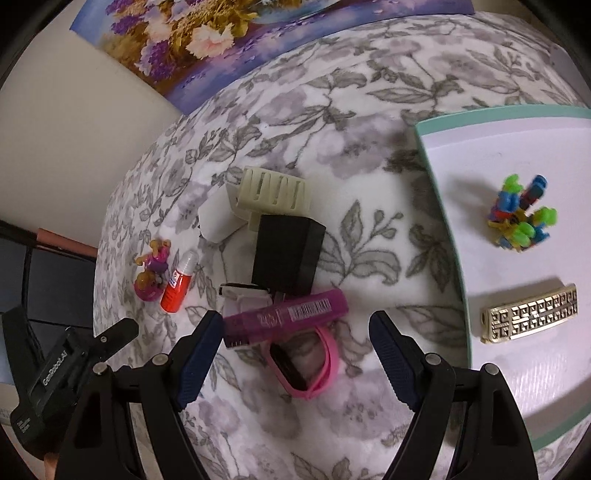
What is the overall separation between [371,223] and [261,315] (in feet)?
0.307

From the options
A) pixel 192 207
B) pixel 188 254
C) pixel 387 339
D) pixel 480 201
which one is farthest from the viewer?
pixel 192 207

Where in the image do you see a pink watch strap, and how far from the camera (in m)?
(308, 365), 0.149 m

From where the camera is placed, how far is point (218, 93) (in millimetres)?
314

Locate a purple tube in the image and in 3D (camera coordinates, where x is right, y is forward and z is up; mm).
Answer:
(286, 319), at (-5, 128, -38)

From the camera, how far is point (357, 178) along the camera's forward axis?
0.525 ft

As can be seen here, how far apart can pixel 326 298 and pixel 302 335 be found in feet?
0.126

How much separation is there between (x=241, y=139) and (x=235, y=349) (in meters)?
0.219

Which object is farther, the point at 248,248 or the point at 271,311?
the point at 248,248

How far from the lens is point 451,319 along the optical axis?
11.0 centimetres

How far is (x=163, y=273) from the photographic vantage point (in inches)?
10.44

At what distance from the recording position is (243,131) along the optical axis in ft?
0.736

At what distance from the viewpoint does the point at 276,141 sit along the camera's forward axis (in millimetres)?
207

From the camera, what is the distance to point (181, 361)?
0.232 ft

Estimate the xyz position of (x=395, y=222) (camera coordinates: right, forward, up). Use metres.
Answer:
(0.068, 0.141, 0.021)

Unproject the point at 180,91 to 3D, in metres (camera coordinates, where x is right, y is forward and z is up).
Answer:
(-0.213, 0.304, 0.303)

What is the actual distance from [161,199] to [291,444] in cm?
36.8

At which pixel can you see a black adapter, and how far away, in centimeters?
(286, 254), 14.6 centimeters

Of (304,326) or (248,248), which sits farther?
(248,248)

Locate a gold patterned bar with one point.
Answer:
(530, 317)

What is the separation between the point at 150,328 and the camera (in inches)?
10.32
